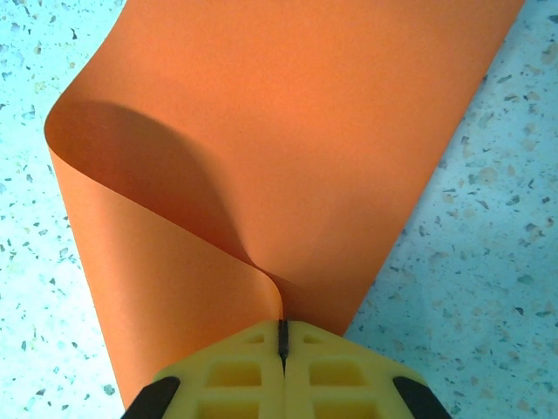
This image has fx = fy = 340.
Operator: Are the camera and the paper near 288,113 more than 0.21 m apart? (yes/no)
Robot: No
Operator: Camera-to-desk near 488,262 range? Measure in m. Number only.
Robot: 0.088
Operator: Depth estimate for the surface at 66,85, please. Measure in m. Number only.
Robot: 0.102
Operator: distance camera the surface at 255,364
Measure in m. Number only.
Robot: 0.069
